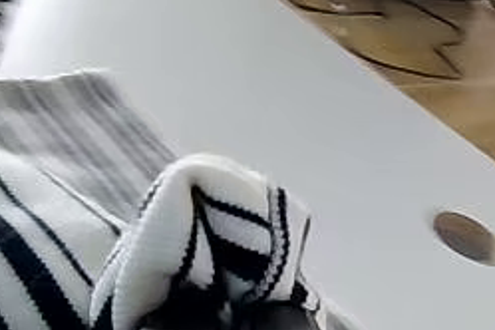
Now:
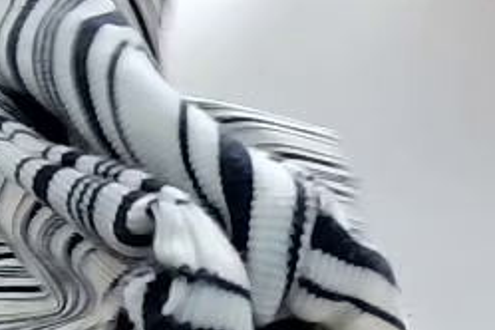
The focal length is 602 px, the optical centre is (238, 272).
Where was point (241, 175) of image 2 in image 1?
moved
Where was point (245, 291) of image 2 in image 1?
moved
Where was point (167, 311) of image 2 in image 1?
moved
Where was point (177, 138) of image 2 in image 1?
moved
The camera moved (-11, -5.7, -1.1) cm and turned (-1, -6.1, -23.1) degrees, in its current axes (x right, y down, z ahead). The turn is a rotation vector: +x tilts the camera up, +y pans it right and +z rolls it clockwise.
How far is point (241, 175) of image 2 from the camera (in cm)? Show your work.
In image 1: it moved, so can't triangulate
Estimated depth ≈ 7.7 cm
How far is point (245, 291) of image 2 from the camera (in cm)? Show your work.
In image 1: it moved, so can't triangulate
Estimated depth ≈ 7.0 cm
